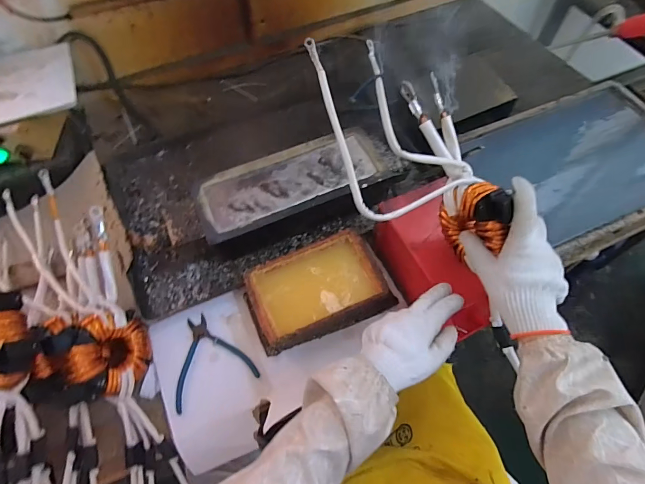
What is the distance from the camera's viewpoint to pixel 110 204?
70.3 centimetres

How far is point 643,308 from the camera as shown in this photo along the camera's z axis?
135.7 centimetres

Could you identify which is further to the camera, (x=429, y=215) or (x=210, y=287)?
(x=210, y=287)

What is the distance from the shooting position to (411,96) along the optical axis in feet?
1.573

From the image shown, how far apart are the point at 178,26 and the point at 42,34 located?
0.884ft

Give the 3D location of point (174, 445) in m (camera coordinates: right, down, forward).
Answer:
(-0.213, 0.294, 0.549)

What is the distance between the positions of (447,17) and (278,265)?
3.039 feet

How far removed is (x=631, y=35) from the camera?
1.028m

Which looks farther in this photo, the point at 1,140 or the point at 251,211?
the point at 1,140

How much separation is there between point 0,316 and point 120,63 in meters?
0.617

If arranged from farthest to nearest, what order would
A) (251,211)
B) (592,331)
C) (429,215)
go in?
(592,331), (251,211), (429,215)

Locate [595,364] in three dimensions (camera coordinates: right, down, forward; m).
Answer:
(0.278, 0.124, 0.376)

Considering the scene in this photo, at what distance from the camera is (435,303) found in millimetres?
451

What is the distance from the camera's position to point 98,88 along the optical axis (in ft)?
2.951

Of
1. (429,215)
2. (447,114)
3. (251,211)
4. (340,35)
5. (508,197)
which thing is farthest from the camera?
(340,35)

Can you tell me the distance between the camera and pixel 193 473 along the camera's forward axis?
0.554 m

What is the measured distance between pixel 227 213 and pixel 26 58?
1.752 ft

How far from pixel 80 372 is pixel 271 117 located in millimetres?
616

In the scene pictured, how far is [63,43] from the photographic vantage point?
784mm

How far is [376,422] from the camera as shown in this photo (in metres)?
0.369

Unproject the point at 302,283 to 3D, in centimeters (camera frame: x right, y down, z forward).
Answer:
(-3.8, 8.0, 72.0)

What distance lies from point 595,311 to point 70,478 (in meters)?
1.655

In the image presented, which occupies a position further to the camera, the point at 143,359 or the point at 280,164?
the point at 280,164
